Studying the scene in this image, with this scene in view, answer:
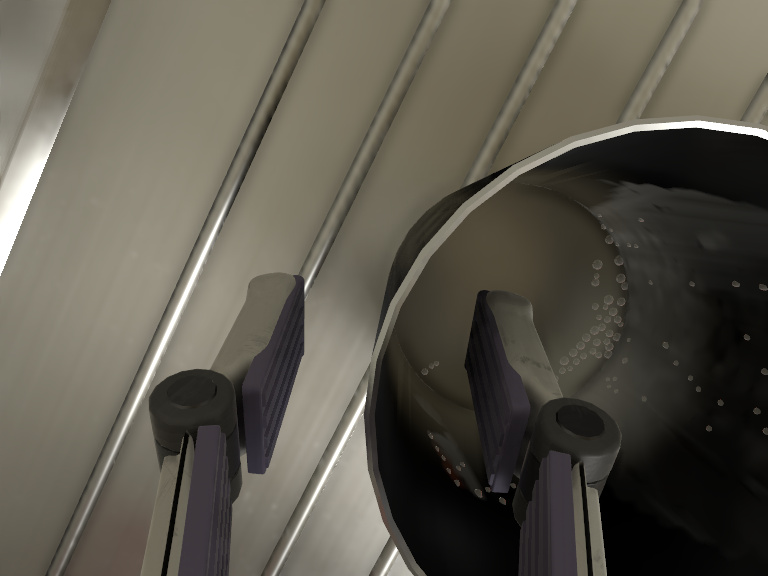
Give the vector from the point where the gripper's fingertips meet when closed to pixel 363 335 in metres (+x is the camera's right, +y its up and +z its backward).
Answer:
(-0.010, -0.005, -0.106)

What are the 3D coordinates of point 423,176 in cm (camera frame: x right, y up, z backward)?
(1.6, 4.7, -23.2)

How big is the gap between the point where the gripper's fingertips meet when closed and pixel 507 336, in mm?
30

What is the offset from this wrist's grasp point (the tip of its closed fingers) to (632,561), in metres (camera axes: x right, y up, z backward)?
(0.064, -0.056, -0.009)

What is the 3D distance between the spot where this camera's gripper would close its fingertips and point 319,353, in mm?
112

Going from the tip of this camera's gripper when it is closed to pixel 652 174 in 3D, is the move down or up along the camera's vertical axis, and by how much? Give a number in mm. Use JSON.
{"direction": "up", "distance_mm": 46}

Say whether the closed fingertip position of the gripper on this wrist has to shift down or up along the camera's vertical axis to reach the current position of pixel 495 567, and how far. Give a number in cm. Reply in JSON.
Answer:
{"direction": "down", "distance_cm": 5.2}

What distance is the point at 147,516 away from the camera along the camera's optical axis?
255 millimetres

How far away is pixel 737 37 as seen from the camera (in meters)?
0.223

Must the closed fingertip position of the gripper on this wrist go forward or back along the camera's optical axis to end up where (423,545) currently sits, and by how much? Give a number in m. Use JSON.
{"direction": "back", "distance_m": 0.018}

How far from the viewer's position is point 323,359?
0.799 feet

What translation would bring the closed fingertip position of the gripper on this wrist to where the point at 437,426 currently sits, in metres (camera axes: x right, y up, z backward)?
(0.019, -0.034, -0.066)

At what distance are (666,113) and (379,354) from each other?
191mm

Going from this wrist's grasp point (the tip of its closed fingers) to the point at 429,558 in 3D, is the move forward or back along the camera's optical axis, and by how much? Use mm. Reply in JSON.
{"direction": "back", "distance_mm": 20}

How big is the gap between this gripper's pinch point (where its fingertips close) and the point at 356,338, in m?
0.108

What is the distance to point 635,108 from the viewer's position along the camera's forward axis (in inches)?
8.85

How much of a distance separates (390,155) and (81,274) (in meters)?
0.142

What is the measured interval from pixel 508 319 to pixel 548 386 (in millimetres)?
23

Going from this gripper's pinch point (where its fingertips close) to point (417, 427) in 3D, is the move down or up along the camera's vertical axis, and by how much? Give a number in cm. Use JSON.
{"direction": "down", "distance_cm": 2.9}

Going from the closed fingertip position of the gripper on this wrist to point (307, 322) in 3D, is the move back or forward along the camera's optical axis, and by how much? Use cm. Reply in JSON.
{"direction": "forward", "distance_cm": 10.6}
